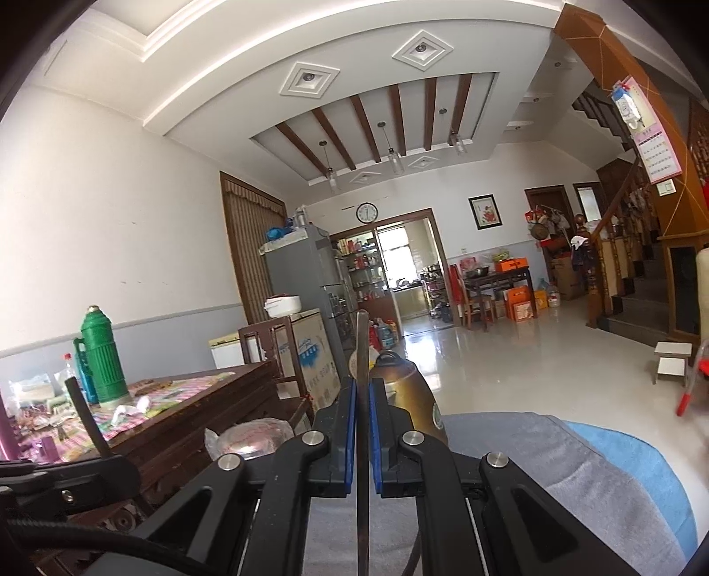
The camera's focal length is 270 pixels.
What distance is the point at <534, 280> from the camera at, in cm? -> about 366.9 cm
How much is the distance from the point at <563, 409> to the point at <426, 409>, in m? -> about 1.370 m
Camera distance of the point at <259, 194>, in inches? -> about 114.5 in
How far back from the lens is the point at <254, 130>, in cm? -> about 189.2 cm
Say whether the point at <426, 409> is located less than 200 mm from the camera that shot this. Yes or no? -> no
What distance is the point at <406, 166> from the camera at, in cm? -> about 359.0 cm
